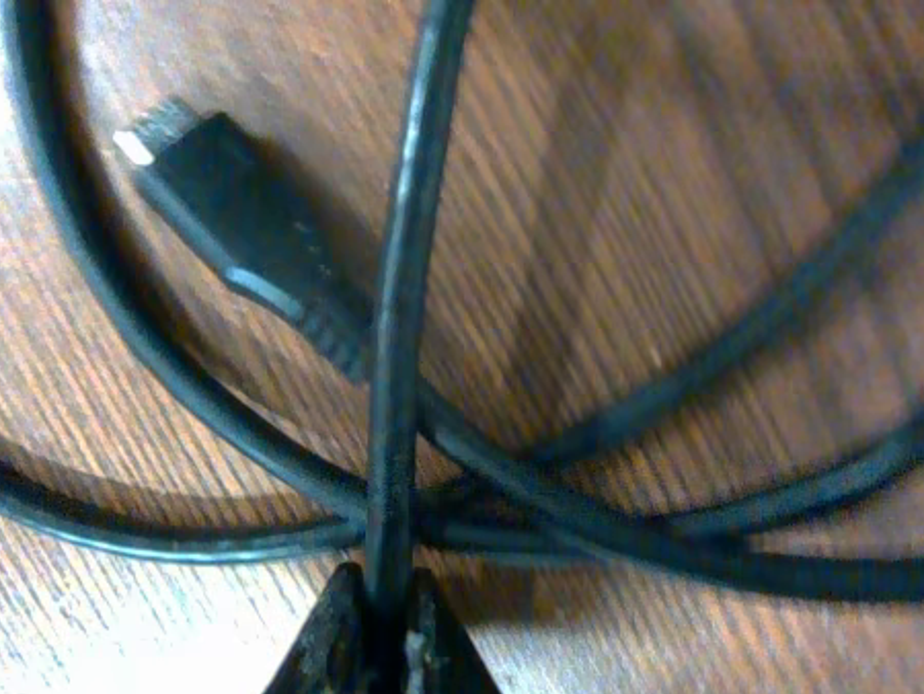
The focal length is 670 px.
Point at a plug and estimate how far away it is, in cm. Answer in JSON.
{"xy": [208, 183], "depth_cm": 8.8}
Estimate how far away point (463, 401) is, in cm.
9.6
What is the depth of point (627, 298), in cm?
9.2
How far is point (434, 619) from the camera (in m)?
0.076
